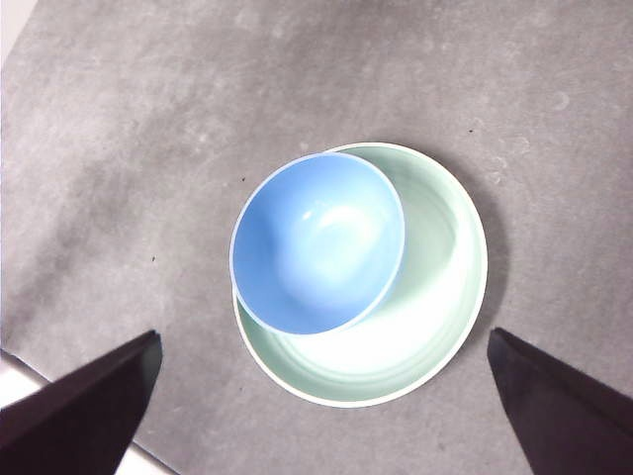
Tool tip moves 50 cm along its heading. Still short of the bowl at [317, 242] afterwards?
No.
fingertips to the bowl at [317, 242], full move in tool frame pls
Left by 0.6 cm, down by 6.8 cm and forward by 24.2 cm.
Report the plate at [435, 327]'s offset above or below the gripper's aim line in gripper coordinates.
Down by 10.1 cm.
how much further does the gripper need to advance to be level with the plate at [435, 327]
16.5 cm.
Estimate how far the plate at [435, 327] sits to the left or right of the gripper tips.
Right by 7.7 cm.
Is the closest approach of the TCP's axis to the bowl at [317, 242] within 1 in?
No.
